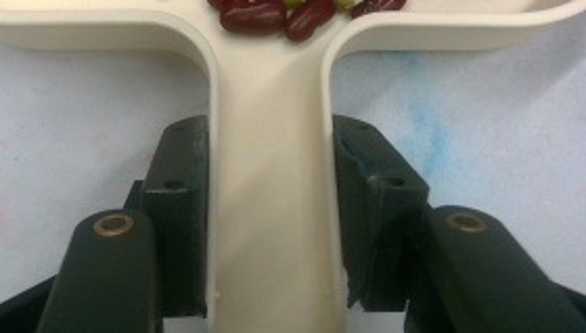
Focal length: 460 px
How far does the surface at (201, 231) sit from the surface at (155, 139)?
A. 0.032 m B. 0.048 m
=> B
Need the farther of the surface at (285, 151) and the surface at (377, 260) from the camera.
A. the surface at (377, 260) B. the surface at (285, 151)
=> B
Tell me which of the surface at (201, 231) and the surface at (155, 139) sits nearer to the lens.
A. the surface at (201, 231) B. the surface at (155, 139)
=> A
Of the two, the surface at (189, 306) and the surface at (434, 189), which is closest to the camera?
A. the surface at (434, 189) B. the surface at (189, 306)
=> B
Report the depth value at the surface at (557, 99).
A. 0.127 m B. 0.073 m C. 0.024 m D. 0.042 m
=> A
